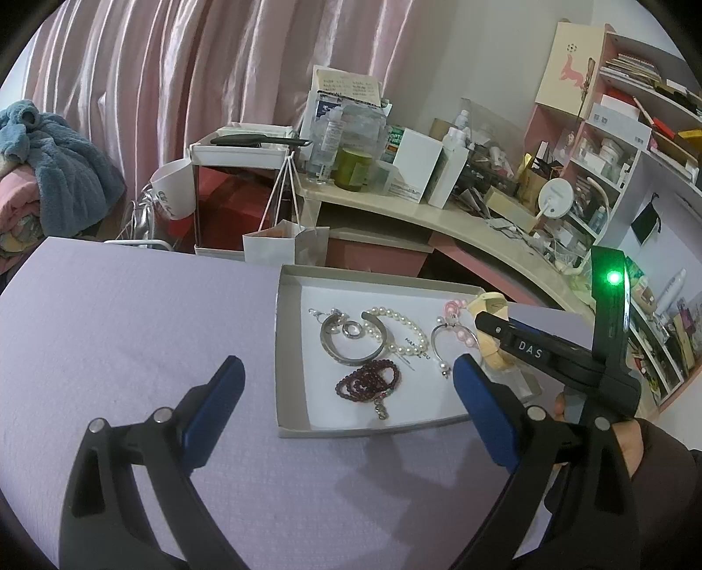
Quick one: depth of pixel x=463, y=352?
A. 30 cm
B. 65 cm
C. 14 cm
A
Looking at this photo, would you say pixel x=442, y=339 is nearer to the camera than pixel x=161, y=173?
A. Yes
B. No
A
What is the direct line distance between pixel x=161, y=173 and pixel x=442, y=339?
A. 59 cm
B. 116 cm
A
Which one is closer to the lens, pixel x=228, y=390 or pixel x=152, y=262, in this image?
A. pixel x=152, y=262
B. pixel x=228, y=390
B
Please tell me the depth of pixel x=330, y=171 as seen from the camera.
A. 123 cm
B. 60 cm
B
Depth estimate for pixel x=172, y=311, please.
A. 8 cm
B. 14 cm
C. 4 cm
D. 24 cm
D
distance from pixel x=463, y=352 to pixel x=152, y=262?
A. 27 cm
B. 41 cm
B
